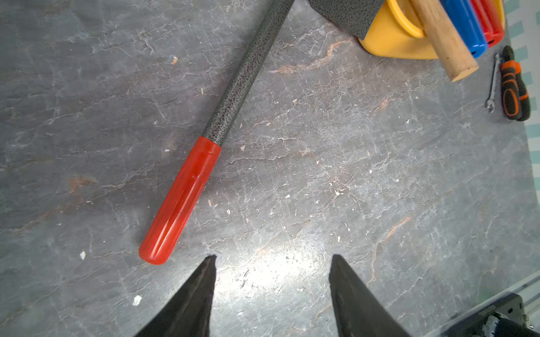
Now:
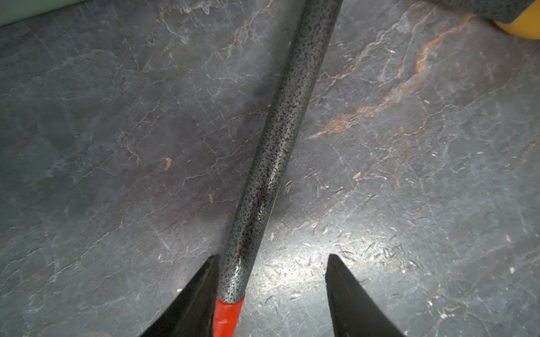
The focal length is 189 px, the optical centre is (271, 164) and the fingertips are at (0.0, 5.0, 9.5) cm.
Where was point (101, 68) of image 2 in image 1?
out of view
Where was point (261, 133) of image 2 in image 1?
[240, 61]
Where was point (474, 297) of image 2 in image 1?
[353, 184]
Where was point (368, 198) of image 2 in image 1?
[300, 115]
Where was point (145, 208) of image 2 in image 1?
[151, 85]
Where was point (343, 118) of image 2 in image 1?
[289, 66]
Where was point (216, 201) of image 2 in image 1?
[206, 94]
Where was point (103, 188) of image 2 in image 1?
[118, 62]
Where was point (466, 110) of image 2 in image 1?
[349, 82]
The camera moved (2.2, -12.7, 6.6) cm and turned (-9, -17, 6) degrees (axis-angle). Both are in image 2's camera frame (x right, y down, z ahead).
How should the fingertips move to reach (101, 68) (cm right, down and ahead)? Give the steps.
Match in image 1: out of view, so can't triangulate
Depth ~ 13.5 cm
Right of the camera ~ -12.3 cm
Down from the camera ~ -6.5 cm
Offset = (right, down, depth) - fingertips = (-12.3, -6.5, 13.5) - (0.0, 5.0, 9.5) = (-12.3, -11.5, 4.0) cm
Between the fingers? no
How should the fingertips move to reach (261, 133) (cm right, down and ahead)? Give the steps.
Match in image 1: (240, 61)
Lens distortion: small, but non-square pixels can throw off triangulation
Depth ~ 14.0 cm
Right of the camera = (x - centre x) * depth / focal length = (261 - 271) * 14.0 / 189 = -0.7 cm
Down from the camera = (y - centre y) * depth / focal length = (133 - 164) * 14.0 / 189 = -2.3 cm
Offset = (right, down, depth) - fingertips = (-0.7, -2.3, 14.0) - (0.0, 5.0, 9.5) = (-0.7, -7.3, 4.5) cm
Between the fingers? no
